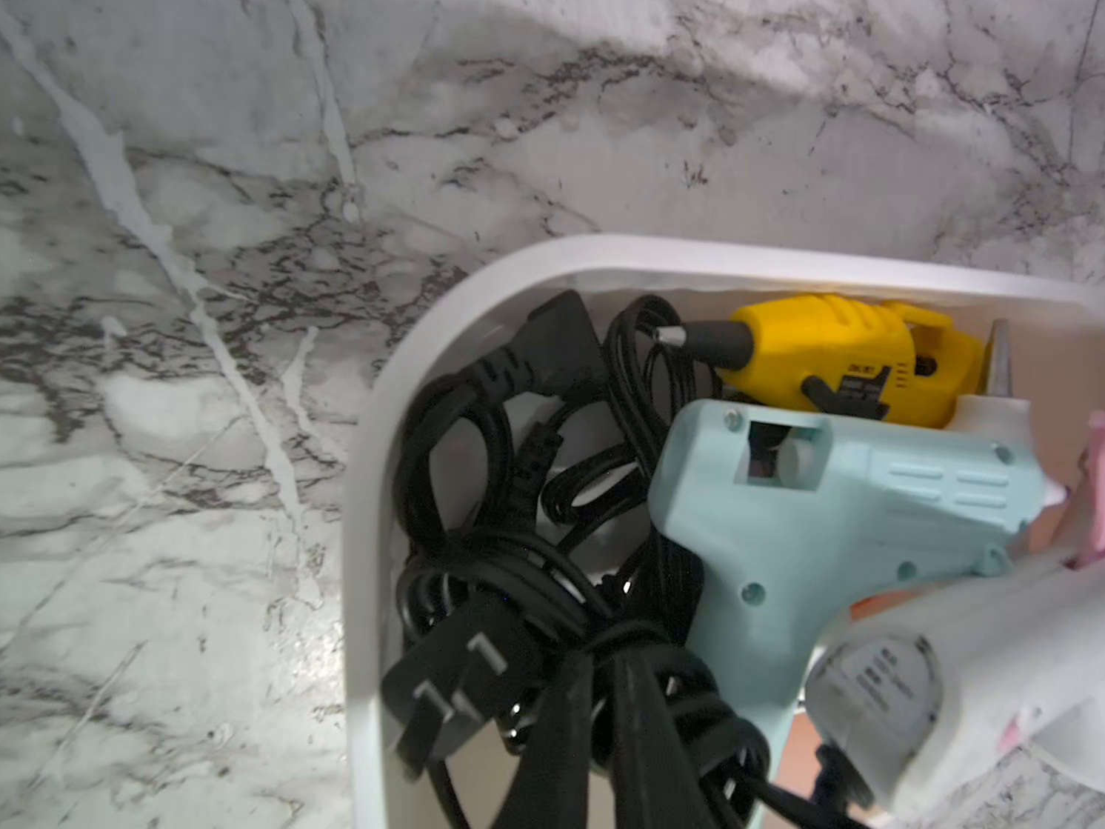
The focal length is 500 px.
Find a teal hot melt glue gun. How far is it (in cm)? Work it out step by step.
Location: (883, 506)
Endpoints: (700, 598), (1040, 468)
Span in the image = sqrt((1040 - 700)**2 + (598 - 468)**2) = 364 px
True span ~ 8.4 cm
Distance = focal length * true span / span in the image = 500 * 8.4 / 364 = 11.5 cm
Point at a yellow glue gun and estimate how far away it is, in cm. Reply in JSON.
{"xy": [838, 355], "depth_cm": 13.4}
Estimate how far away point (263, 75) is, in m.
0.12
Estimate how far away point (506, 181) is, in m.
0.14
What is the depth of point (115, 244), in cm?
11.3
